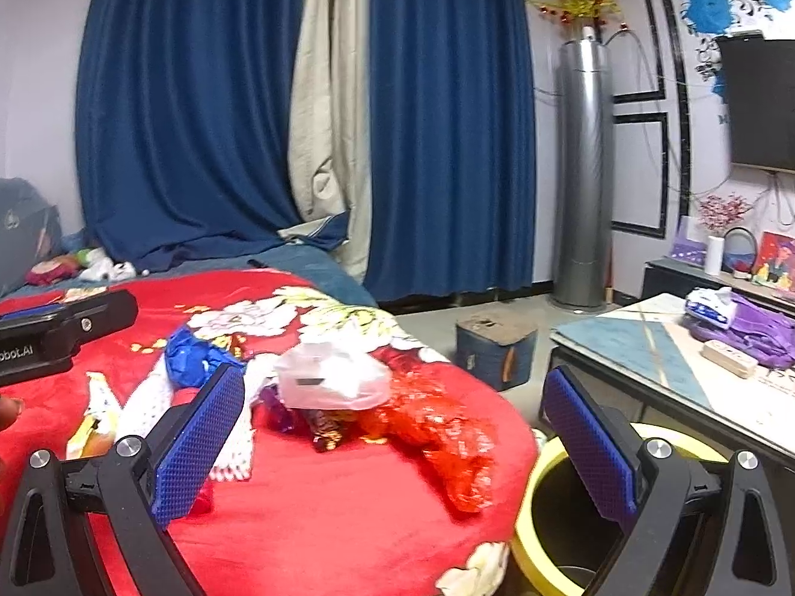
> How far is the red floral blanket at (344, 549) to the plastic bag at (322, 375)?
Just about 12.1 centimeters.
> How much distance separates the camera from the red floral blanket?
Depth: 17.5 centimeters.
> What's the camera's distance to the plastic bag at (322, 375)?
Maybe 24.4 centimeters.
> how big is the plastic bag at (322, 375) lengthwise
Estimated 8.2 centimeters.
